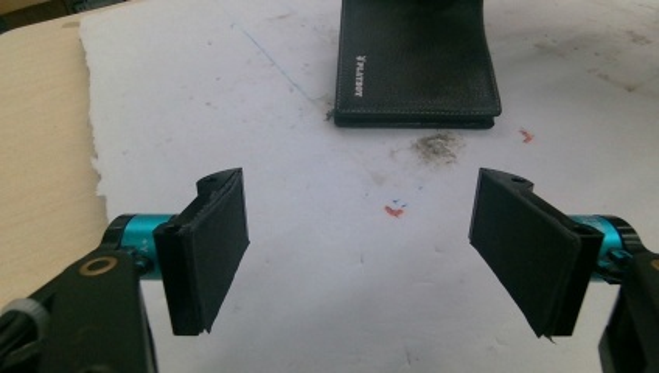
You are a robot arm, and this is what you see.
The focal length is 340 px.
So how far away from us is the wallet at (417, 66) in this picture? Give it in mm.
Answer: It's roughly 218 mm from the lens.
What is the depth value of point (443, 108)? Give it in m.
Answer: The camera is 0.195 m from point (443, 108).
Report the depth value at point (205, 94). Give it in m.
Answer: I'd say 0.242 m.
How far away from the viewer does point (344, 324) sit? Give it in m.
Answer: I'd estimate 0.135 m.
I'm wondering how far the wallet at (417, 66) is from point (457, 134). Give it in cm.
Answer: About 5.4 cm apart.
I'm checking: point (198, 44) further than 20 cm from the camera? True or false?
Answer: True.
